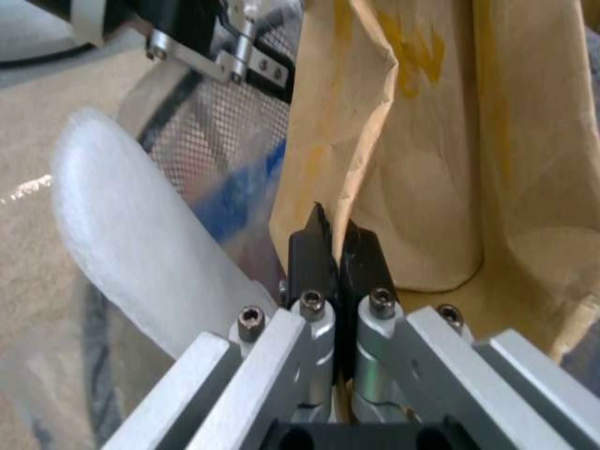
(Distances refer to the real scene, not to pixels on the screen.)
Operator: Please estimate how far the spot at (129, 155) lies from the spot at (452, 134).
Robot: 0.169 m
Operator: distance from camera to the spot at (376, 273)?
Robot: 0.102 m
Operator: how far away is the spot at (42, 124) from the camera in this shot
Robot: 0.719 m
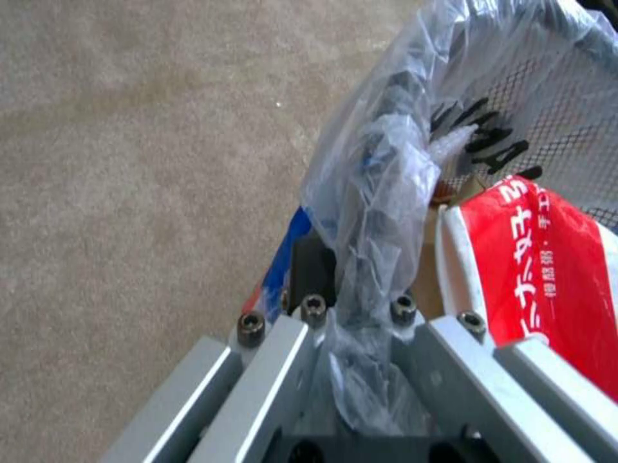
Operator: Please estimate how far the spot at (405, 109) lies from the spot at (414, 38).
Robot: 0.024 m
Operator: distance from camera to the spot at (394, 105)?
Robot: 0.105 m
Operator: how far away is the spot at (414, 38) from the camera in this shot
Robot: 0.113 m
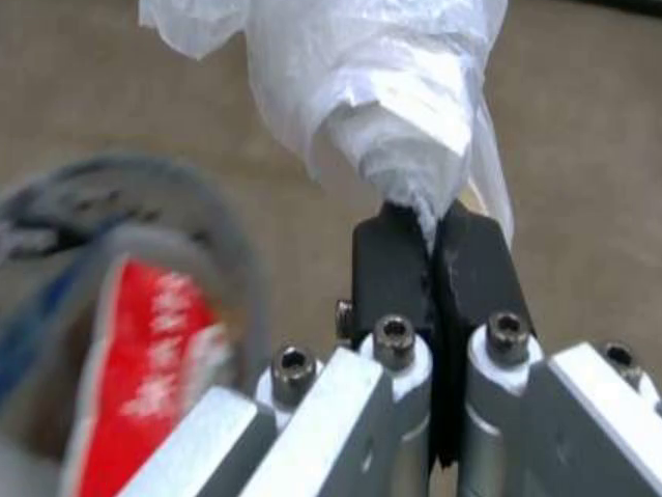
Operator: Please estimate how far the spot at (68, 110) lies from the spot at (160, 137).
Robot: 0.191 m
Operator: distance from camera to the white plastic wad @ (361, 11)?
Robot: 0.112 m
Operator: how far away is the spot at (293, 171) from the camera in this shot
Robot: 1.004 m
